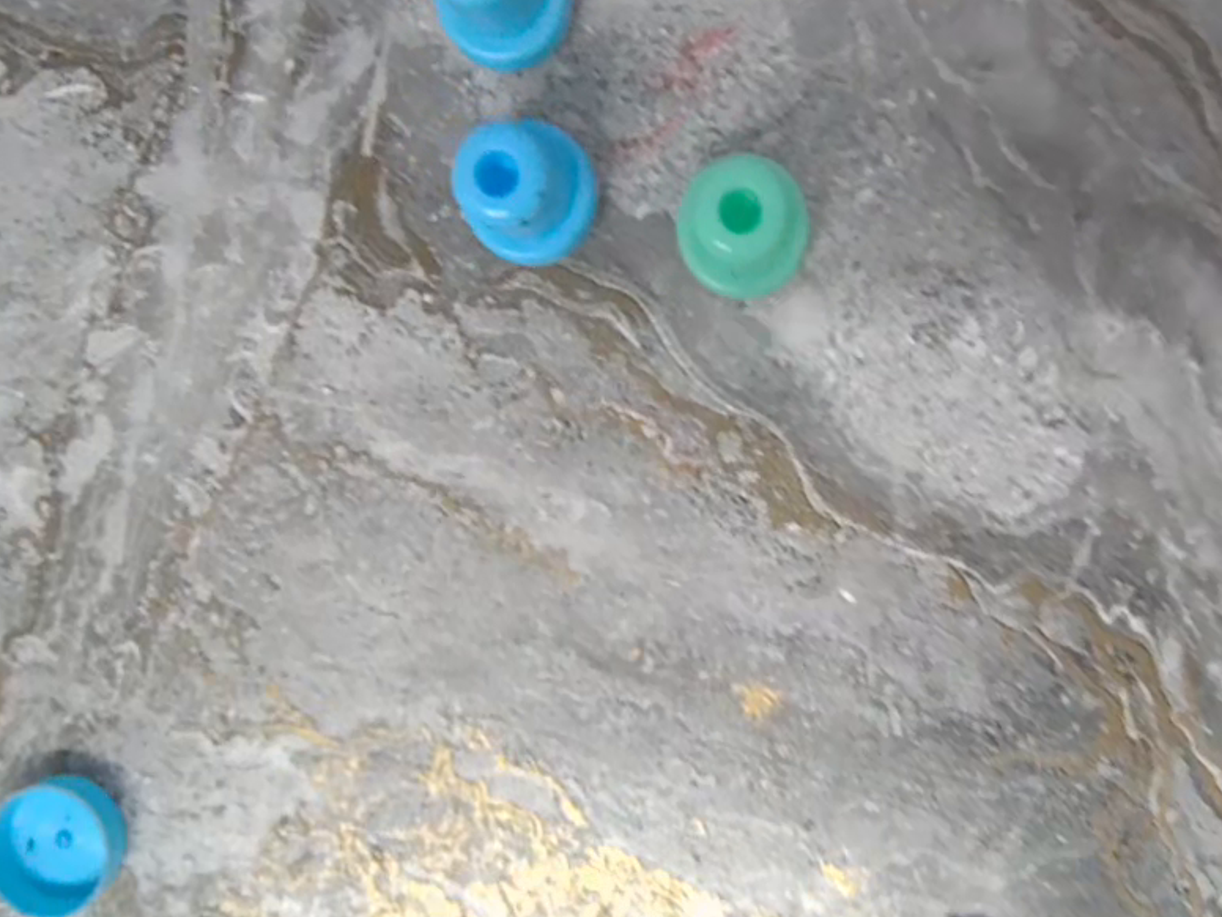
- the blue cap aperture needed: 0.031 m
